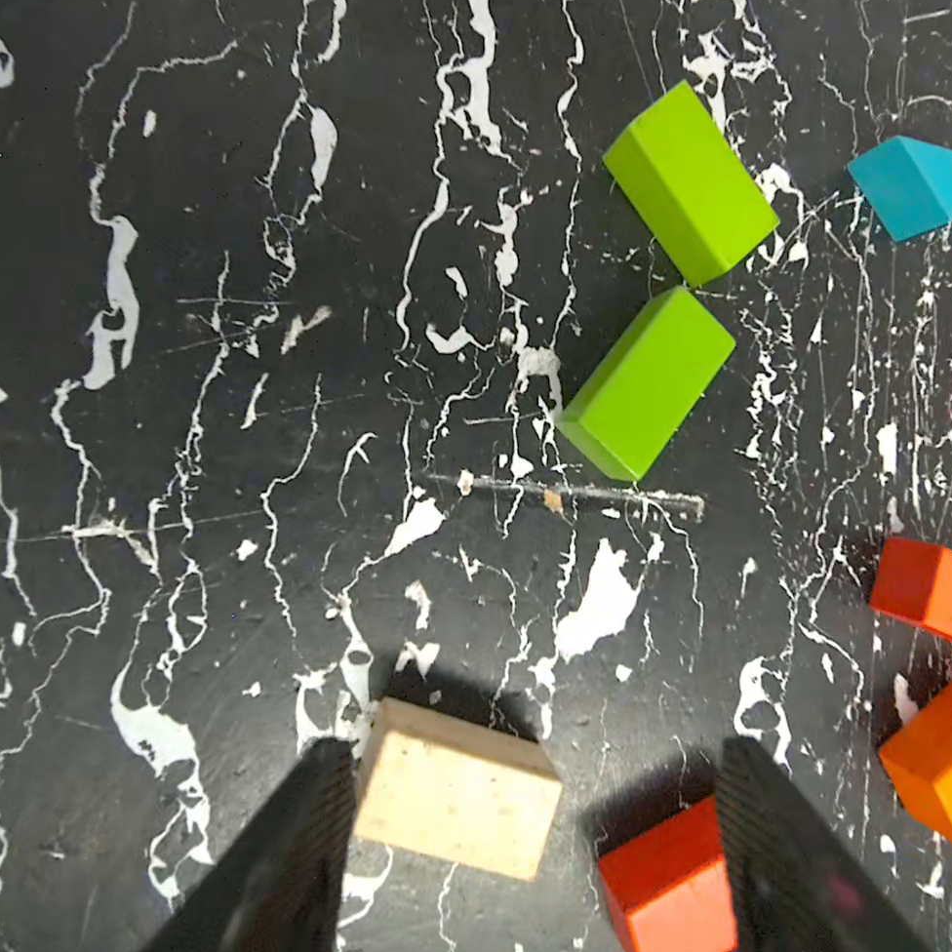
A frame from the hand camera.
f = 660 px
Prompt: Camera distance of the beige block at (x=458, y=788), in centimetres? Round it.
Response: 20 centimetres.

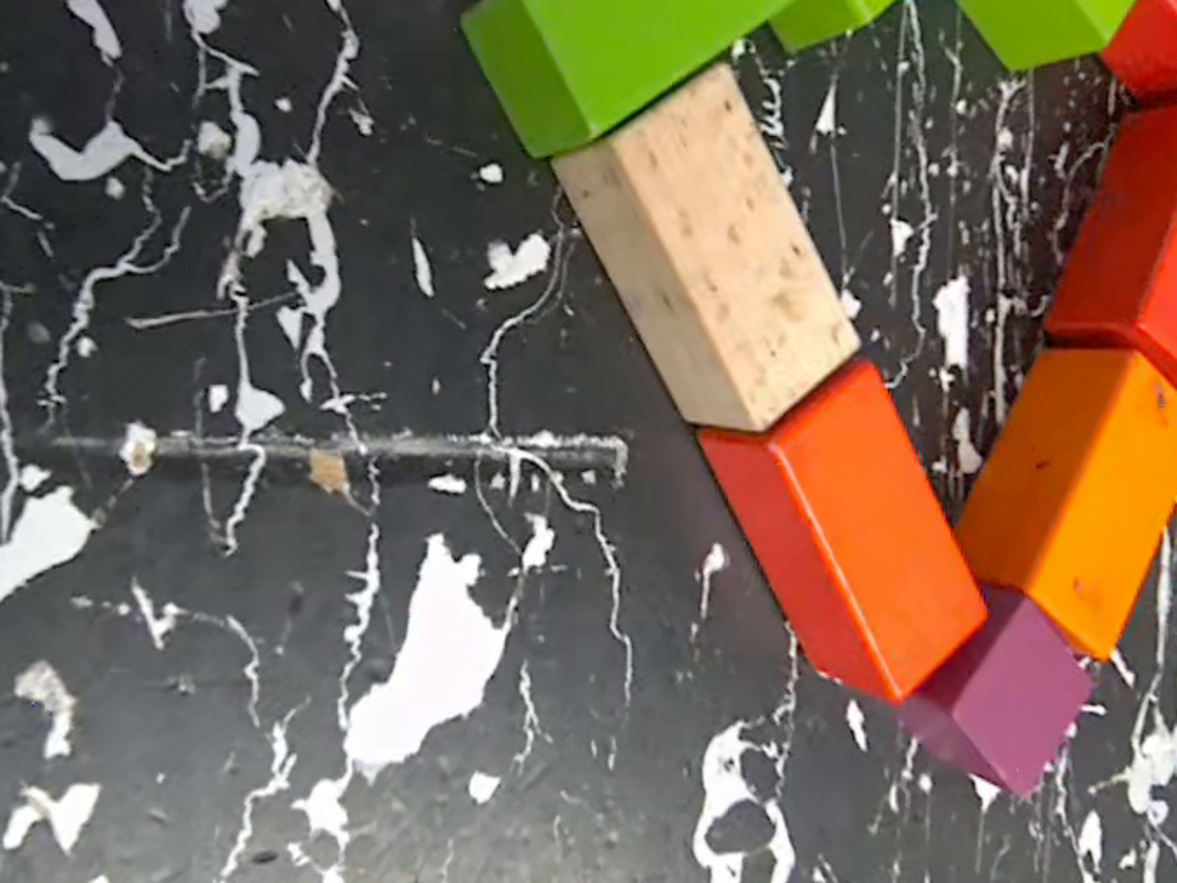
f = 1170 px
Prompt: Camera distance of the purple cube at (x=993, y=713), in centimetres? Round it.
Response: 24 centimetres.

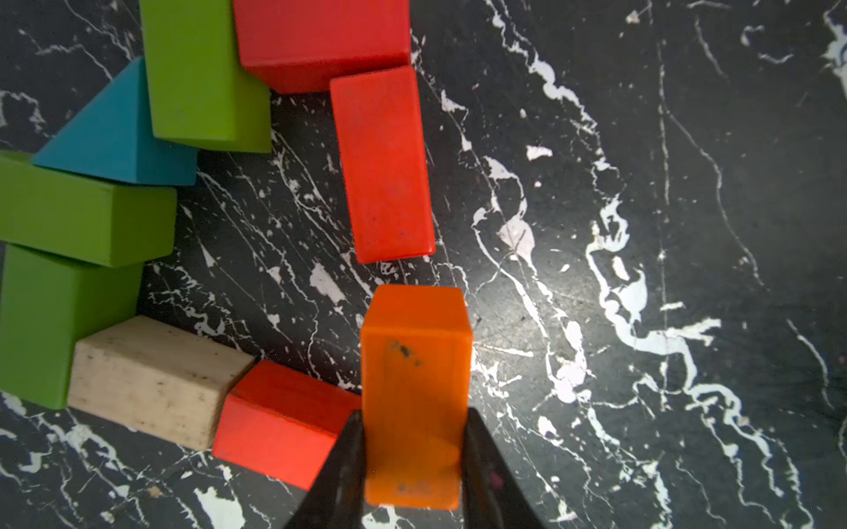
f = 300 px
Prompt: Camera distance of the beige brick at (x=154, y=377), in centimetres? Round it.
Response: 12 centimetres.

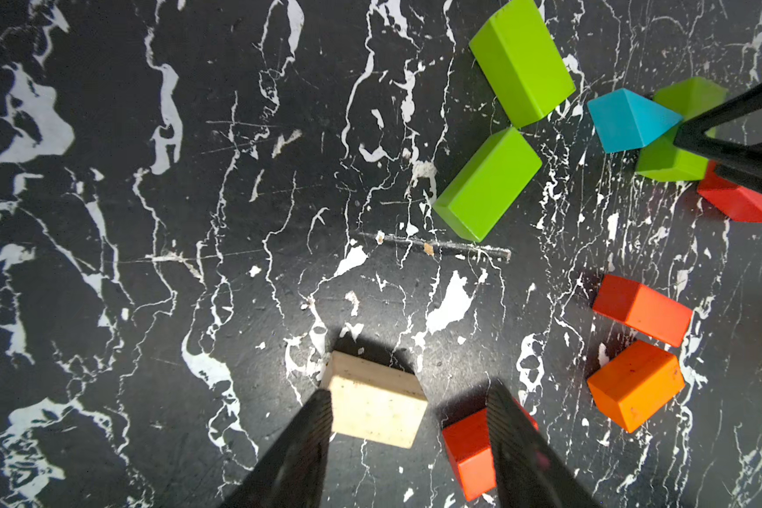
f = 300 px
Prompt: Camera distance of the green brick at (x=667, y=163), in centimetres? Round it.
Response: 20 centimetres.

